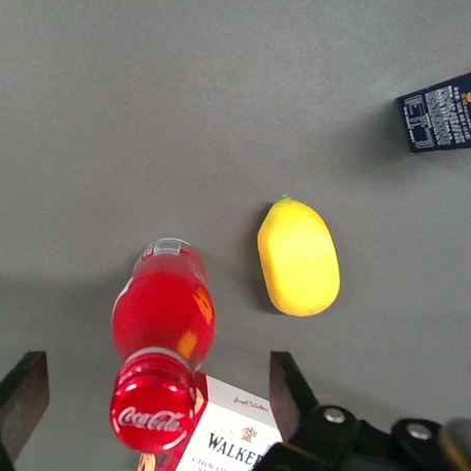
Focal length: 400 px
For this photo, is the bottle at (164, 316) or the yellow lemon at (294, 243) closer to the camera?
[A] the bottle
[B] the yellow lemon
[A]
